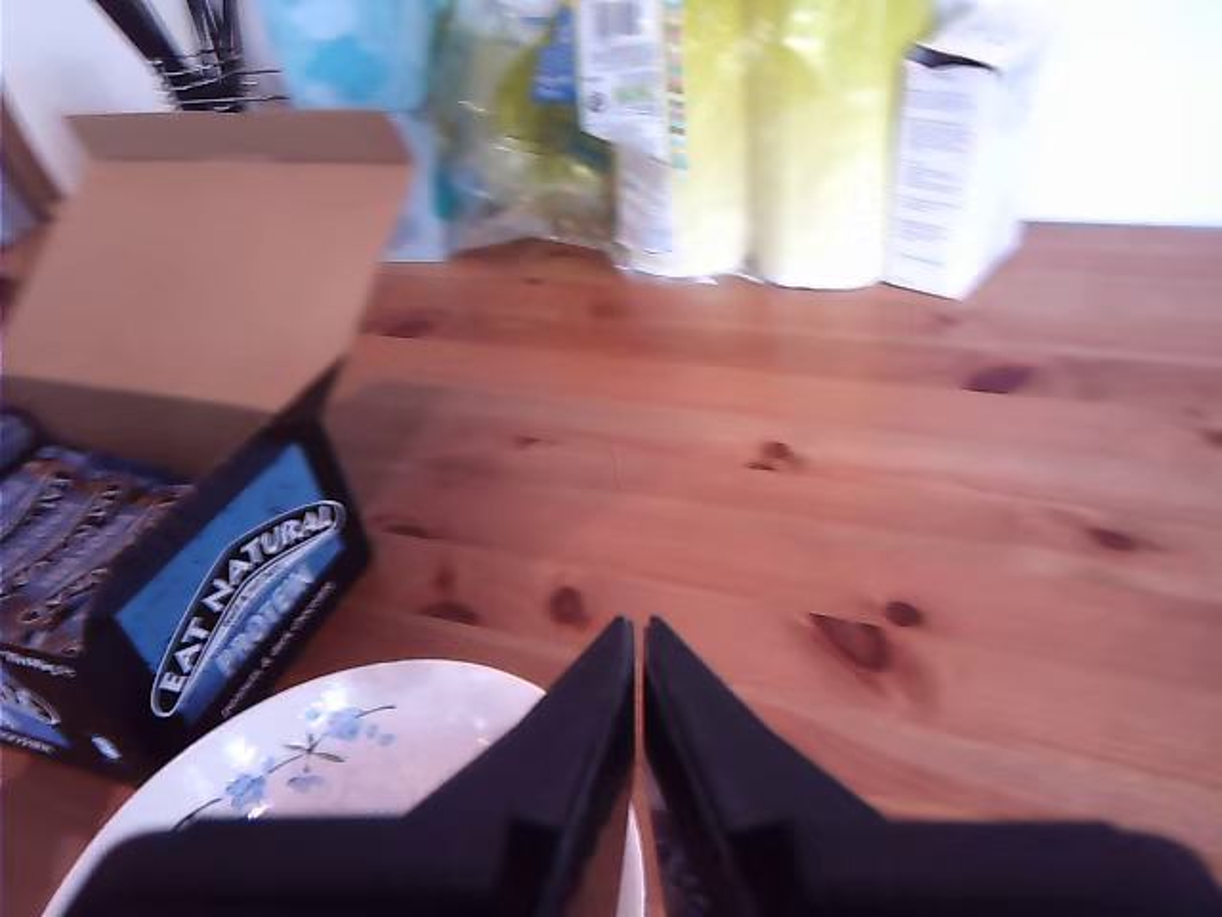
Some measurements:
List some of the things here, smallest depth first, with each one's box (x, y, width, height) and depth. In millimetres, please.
white floral plate: [44, 661, 601, 256], 337 mm
black cardboard snack box: [0, 111, 407, 668], 437 mm
white carton: [886, 6, 160, 294], 509 mm
yellow paper towel roll: [747, 0, 185, 288], 521 mm
yellow paper towel roll: [617, 0, 137, 277], 613 mm
clear plastic bag: [432, 0, 183, 250], 674 mm

